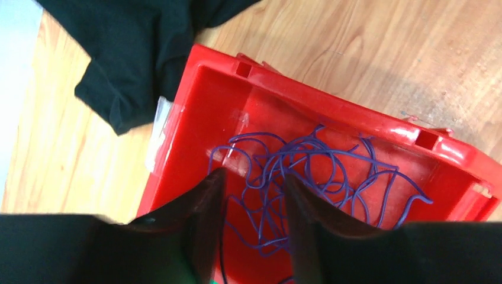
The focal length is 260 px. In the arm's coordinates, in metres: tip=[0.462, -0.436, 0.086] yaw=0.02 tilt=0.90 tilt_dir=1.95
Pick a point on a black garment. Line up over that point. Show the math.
Black garment: at (135, 34)
Going straight down, the gripper lands at: (281, 166)
Error right in the image ~ -0.088 m
Error up in the image ~ 0.092 m
Image right, in the arm's axes = (cos(yaw), sin(yaw)) = (cos(0.02), sin(0.02)) = (1.000, 0.020)
Image up, in the arm's axes = (-sin(yaw), cos(yaw)) = (-0.020, 1.000)
Move = error right * image right + error up * image up = -0.088 * (1.000, 0.020) + 0.092 * (-0.020, 1.000) = (-0.090, 0.090) m
New position = tip + move = (0.462, -0.436) + (-0.090, 0.090) = (0.372, -0.346) m
Length of the move = sqrt((-0.090)**2 + 0.090**2) = 0.127 m
Lined up before moving (within 0.02 m)? 0.127 >= 0.02, so no
